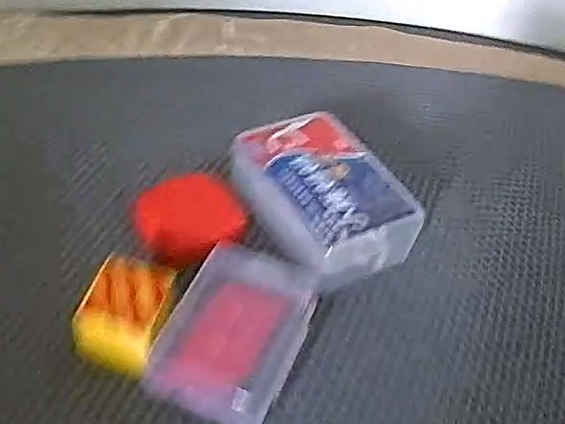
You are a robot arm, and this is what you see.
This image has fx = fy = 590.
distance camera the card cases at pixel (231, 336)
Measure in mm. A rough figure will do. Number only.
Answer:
245
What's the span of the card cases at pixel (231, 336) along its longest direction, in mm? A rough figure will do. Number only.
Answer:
79
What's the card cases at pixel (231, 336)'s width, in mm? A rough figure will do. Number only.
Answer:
56
